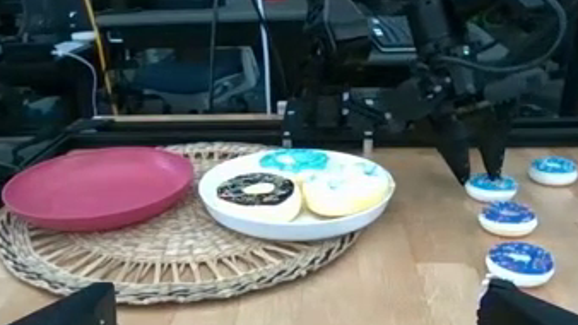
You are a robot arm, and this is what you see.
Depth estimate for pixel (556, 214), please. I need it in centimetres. 55.6 centimetres
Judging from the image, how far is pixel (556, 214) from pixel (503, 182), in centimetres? 5.9 centimetres
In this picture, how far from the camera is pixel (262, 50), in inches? 39.1 inches
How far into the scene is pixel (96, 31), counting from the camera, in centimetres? 106.1 centimetres
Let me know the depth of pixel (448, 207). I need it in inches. 22.5 inches
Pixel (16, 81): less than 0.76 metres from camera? no
